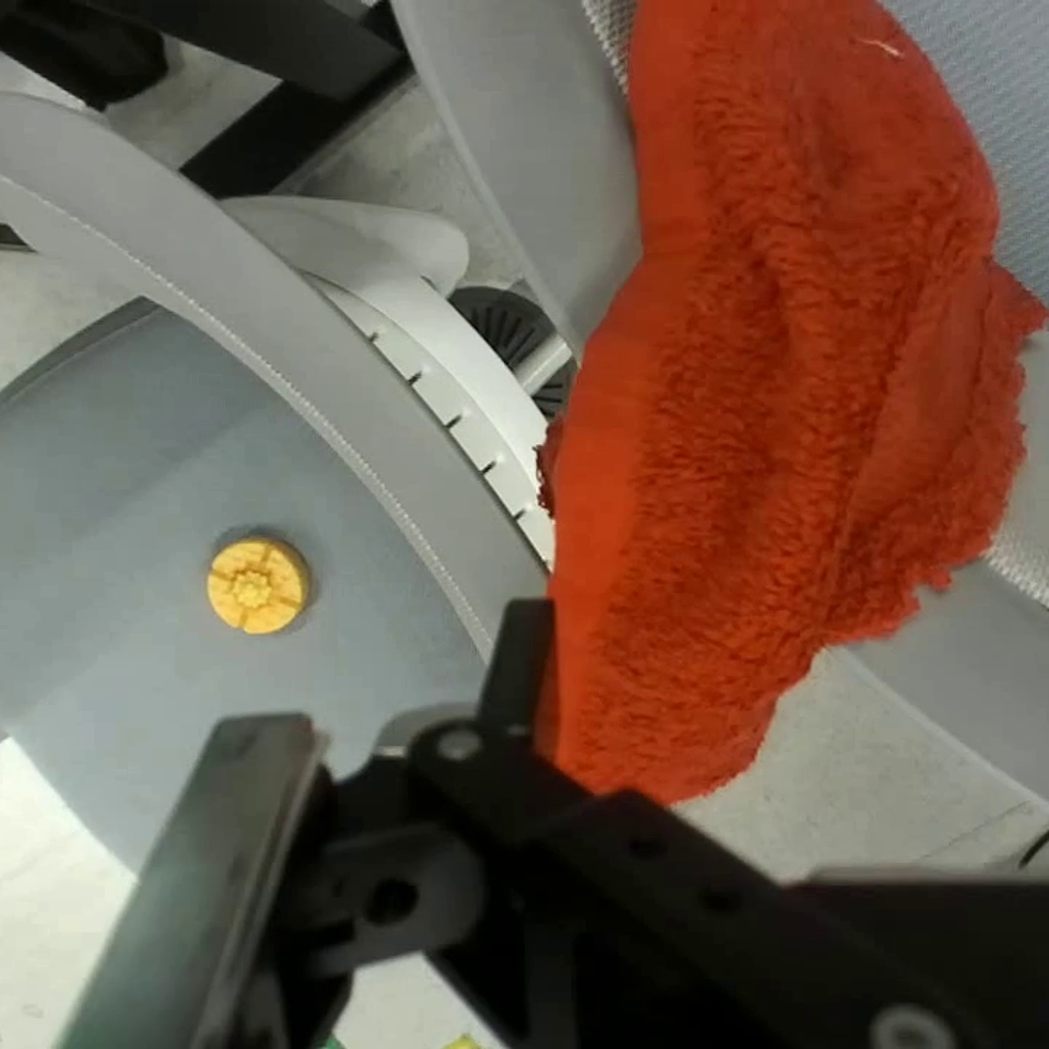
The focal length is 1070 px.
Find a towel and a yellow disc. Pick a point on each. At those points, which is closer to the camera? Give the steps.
Towel: at (784, 449), depth ~ 20.6 cm
Yellow disc: at (260, 570), depth ~ 78.2 cm
Compare the depths: 20.6 < 78.2
Closer to the camera: towel
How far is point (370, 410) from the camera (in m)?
0.338
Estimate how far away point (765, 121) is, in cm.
21.1
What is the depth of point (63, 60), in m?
1.048
